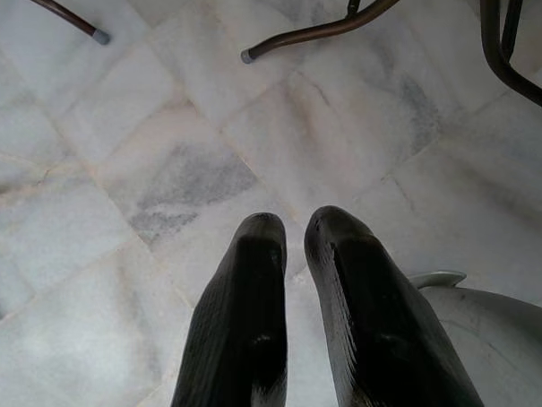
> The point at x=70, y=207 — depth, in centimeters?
72.9 centimeters.
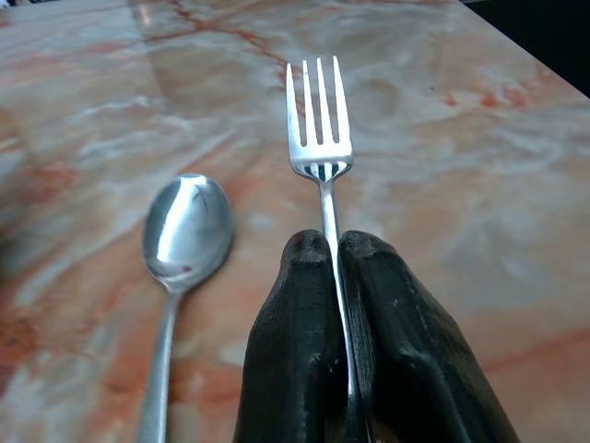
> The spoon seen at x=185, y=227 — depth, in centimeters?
15.3 centimeters.
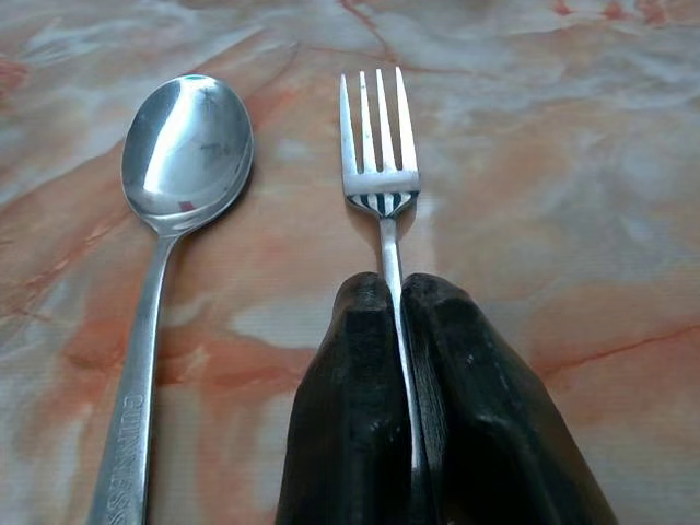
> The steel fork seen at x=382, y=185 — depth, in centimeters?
13.4 centimeters.
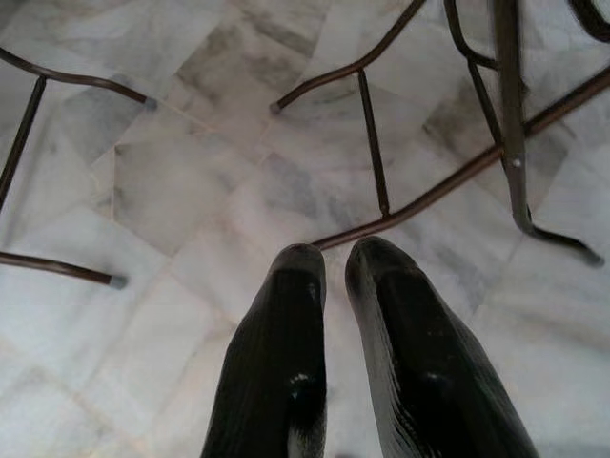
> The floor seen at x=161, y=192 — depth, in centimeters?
86.4 centimeters.
